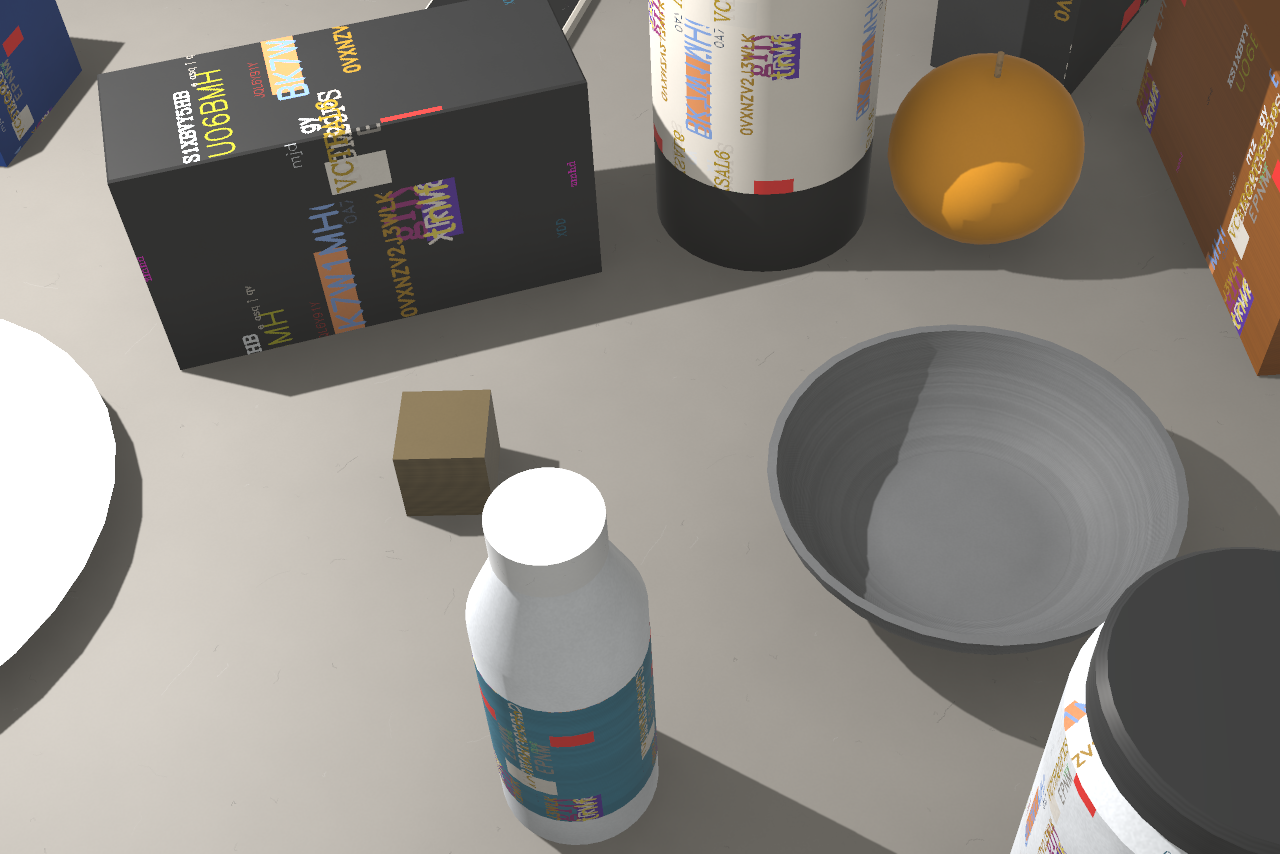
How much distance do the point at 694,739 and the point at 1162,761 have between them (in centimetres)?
19.7

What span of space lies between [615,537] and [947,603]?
114 mm

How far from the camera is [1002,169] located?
55.5 centimetres

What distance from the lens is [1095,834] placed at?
30.6cm

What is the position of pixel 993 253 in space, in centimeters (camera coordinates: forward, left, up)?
(60.1, -14.2, 7.0)

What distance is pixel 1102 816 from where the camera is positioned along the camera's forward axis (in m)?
0.300

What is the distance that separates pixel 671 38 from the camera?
1.768ft

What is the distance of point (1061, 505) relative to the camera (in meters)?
0.510

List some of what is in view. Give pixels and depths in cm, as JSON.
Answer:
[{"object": "block", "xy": [446, 452], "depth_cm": 50.2}, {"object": "bottle", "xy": [564, 660], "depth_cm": 37.1}]

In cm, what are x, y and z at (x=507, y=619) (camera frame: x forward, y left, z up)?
(37.0, 3.3, -4.8)

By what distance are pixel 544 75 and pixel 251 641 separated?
0.222 m

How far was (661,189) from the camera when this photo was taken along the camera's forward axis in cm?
60.6

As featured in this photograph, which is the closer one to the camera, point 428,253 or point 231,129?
point 231,129

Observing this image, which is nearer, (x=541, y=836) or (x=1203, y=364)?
(x=541, y=836)

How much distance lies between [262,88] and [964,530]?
0.960ft

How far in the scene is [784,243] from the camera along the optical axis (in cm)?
58.9

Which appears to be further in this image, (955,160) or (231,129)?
(955,160)

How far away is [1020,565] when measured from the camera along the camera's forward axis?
495 mm
